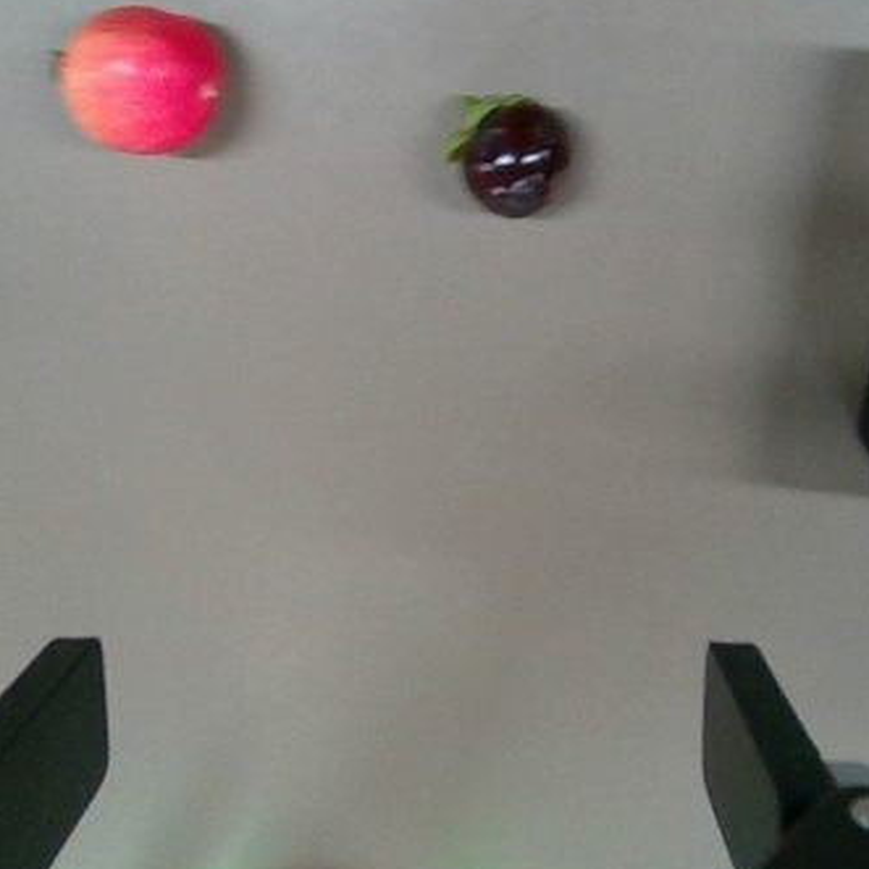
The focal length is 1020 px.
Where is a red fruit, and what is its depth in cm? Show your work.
Position in the image: (140, 74)
Opposite edges: (58, 57), (215, 101)
Apparent size = sqrt((215 - 58)^2 + (101 - 57)^2) = 163 px
Real size: about 7.9 cm
Depth = focal length * real size / apparent size = 1020 * 7.9 / 163 = 49.4 cm
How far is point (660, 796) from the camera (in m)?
0.66
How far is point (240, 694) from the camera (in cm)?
66.1
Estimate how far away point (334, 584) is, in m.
0.64
